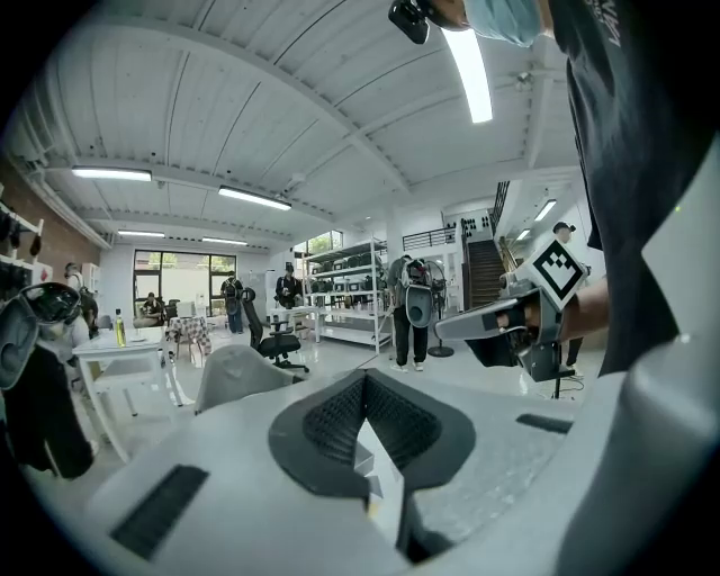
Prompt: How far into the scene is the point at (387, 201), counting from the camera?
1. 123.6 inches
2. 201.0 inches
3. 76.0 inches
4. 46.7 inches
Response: 1. 123.6 inches

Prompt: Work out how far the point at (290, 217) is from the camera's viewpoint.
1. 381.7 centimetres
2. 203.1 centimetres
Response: 1. 381.7 centimetres

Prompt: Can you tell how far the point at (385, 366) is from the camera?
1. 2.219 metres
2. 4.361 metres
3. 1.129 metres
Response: 1. 2.219 metres

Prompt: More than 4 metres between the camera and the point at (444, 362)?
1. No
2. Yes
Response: 1. No

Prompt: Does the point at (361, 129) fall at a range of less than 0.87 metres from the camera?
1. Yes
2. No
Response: 2. No

